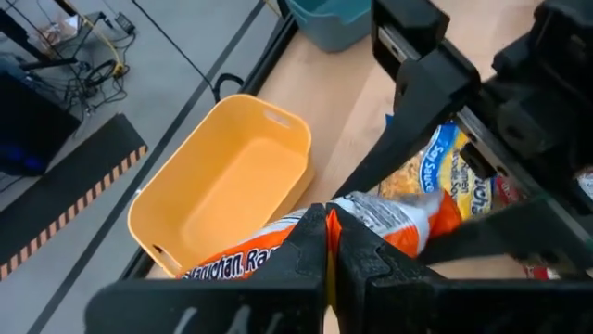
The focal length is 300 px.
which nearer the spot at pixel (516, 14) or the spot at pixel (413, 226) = the spot at pixel (413, 226)
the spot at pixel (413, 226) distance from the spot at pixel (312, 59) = 405 mm
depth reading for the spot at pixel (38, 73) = 2279 mm
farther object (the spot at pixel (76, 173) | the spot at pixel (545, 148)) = the spot at pixel (76, 173)
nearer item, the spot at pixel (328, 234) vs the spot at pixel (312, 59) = the spot at pixel (328, 234)
